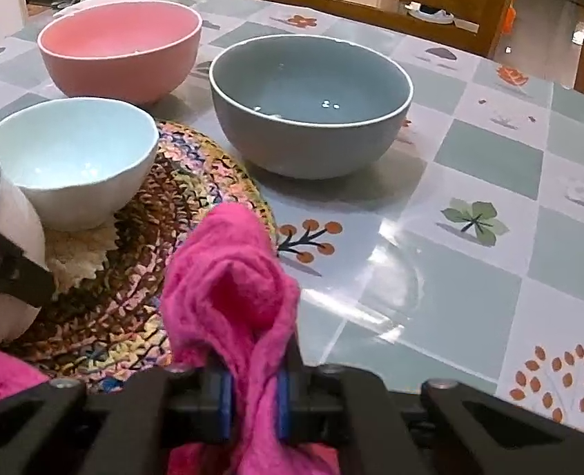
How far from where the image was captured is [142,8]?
49.1cm

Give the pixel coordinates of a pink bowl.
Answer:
[124, 49]

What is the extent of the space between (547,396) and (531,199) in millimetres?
198

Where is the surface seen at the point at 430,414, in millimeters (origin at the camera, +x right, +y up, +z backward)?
(25, -32, -87)

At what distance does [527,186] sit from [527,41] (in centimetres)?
324.2

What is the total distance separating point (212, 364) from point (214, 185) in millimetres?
280

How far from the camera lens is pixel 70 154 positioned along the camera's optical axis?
0.355 metres

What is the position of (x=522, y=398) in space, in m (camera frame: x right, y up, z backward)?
(0.138, -0.095, -0.274)

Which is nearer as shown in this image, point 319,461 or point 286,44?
point 319,461

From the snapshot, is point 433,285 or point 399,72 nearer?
point 433,285

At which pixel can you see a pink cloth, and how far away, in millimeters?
[235, 287], 120 millimeters

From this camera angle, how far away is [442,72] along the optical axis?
1.914 feet

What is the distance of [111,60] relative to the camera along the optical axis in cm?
38.3

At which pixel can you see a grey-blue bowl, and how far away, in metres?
(310,108), 0.445 metres

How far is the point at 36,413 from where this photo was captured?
0.242 feet

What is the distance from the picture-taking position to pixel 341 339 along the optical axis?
0.299 metres

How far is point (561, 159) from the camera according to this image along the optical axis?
46.8cm

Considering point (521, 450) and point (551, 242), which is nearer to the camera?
point (521, 450)

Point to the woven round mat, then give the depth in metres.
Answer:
[193,170], 0.395 metres

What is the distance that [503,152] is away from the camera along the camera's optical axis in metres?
0.466

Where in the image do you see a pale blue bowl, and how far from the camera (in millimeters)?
(69, 156), 354 millimeters

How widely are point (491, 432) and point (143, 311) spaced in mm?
249
